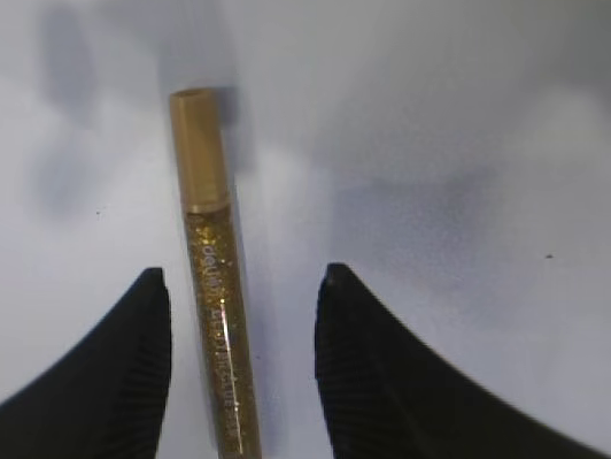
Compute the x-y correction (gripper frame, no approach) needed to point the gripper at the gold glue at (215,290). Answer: 0.7 cm left / 2.6 cm down
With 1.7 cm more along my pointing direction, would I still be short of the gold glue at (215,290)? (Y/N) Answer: Y
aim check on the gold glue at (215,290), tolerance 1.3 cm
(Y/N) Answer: N
